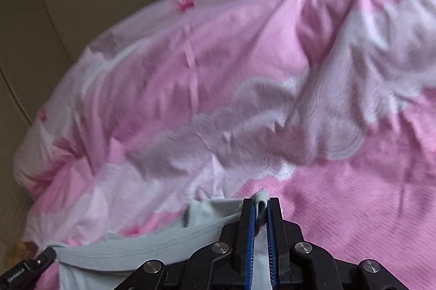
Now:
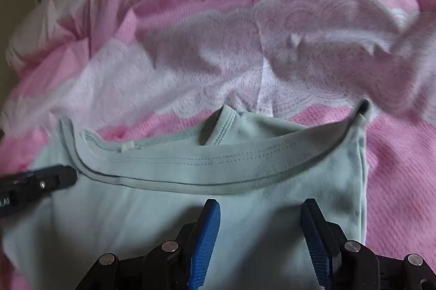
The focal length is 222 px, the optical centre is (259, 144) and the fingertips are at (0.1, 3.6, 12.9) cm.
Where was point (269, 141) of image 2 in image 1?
[219, 216]
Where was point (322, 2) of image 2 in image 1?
[232, 103]
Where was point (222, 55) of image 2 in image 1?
[185, 161]
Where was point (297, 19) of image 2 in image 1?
[222, 121]
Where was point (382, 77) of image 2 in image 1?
[288, 143]
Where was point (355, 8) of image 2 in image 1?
[256, 96]
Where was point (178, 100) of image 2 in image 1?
[166, 200]
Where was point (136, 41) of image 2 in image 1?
[126, 161]
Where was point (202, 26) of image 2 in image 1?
[166, 144]
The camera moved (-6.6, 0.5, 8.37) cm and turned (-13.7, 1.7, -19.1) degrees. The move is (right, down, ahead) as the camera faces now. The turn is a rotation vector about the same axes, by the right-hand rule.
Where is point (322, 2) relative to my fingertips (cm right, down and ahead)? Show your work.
Match in image 1: (232, 103)
Lens distortion: too large to triangulate
Depth by eye ≈ 16.2 cm
Right of the camera ≈ 5.5 cm
Down from the camera ≈ -12.7 cm
From the fingertips = (right, down, depth) - fingertips = (5.5, -12.7, 16.2) - (0.1, 3.6, 12.9) = (5.4, -16.3, 3.3) cm
If I closed now, would that point be between the fingertips? no
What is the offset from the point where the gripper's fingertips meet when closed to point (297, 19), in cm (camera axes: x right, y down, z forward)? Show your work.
Match in image 1: (222, 121)
Lens distortion: too large to triangulate
Depth by eye ≈ 17.4 cm
Right of the camera ≈ 3.4 cm
Down from the camera ≈ -11.3 cm
From the fingertips = (right, down, depth) - fingertips = (3.4, -11.3, 17.4) - (0.1, 3.6, 12.9) = (3.3, -14.9, 4.5) cm
If I closed now, would that point be between the fingertips? no
